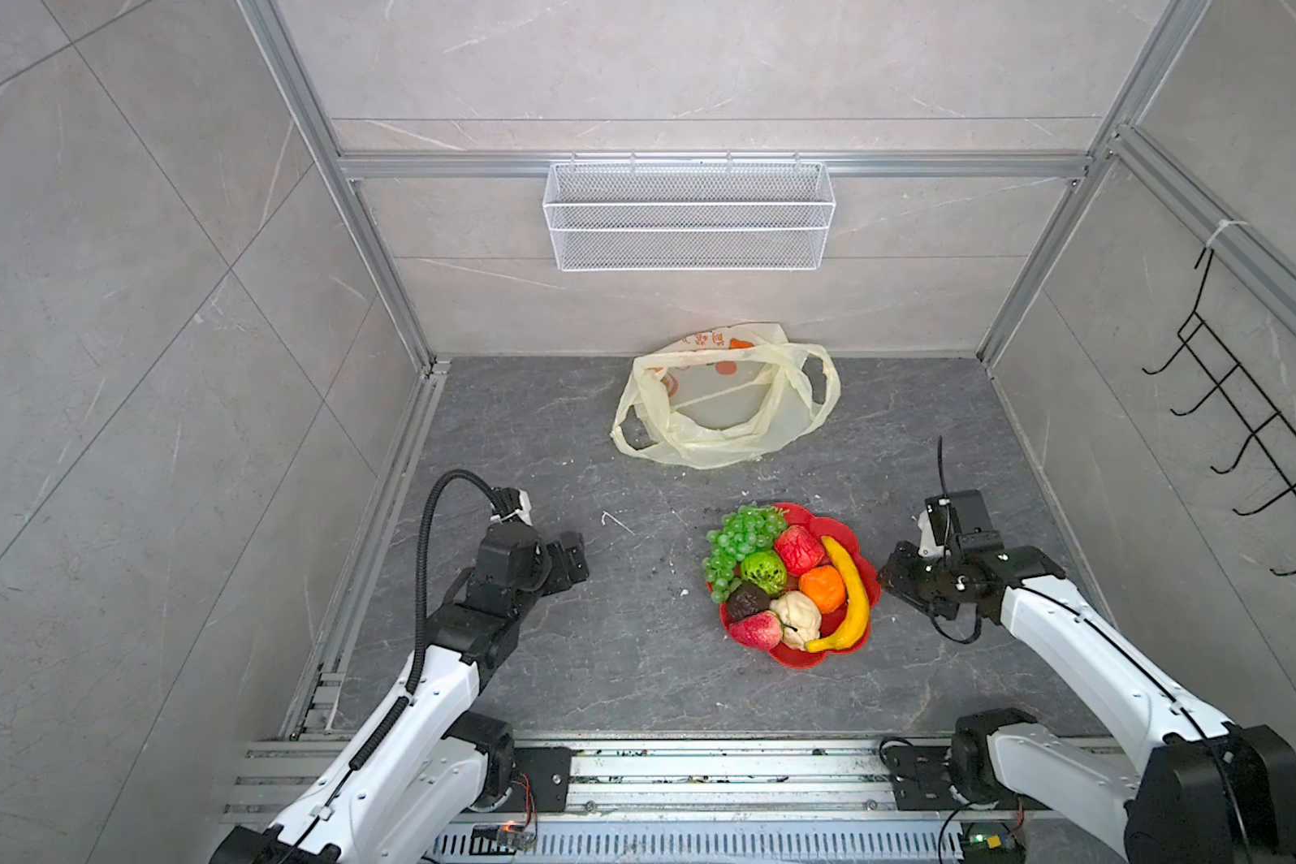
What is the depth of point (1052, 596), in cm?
55.6
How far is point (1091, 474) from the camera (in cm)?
98.4
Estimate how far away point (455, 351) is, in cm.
125.1
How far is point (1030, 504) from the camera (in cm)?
101.6
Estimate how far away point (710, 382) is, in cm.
118.3
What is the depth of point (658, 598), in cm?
90.7
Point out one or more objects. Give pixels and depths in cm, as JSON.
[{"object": "translucent yellowish plastic bag", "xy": [729, 395], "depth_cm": 116.1}]
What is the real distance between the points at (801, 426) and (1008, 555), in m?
0.50
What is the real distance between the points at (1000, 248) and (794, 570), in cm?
69.6
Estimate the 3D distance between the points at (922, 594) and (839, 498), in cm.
28.9
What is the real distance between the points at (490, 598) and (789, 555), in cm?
45.4
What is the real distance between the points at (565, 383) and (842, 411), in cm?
54.6
